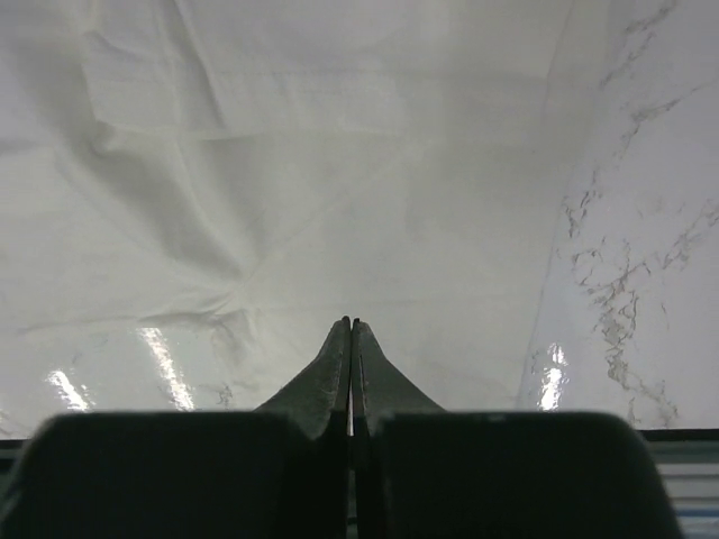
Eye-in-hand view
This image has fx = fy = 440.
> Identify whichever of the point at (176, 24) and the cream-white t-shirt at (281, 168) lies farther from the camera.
The cream-white t-shirt at (281, 168)
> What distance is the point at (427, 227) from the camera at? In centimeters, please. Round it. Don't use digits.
Twenty centimetres
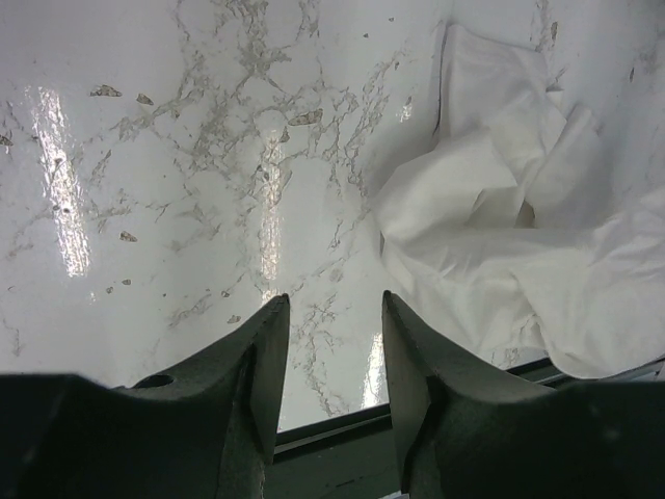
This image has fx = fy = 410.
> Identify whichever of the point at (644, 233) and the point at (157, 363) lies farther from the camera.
The point at (644, 233)
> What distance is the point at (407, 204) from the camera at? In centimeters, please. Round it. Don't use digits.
Thirty-one centimetres
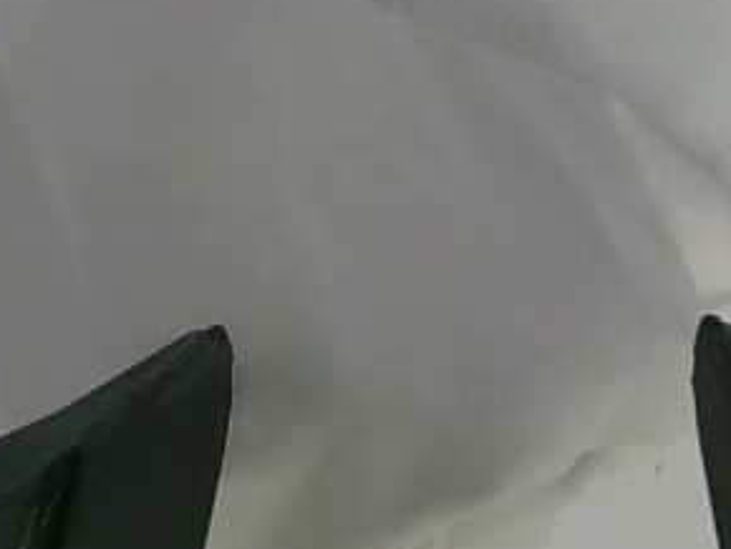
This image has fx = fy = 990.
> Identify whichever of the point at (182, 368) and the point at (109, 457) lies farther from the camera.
The point at (182, 368)
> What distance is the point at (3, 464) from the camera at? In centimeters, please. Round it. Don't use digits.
Ten centimetres
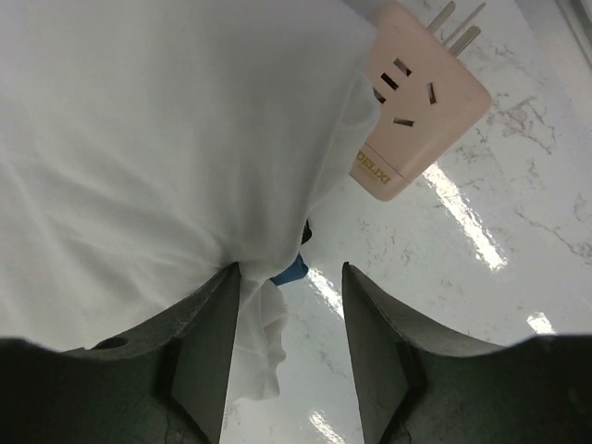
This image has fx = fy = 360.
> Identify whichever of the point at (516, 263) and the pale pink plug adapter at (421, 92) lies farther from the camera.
The point at (516, 263)
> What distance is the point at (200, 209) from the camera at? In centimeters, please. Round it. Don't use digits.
Fourteen centimetres
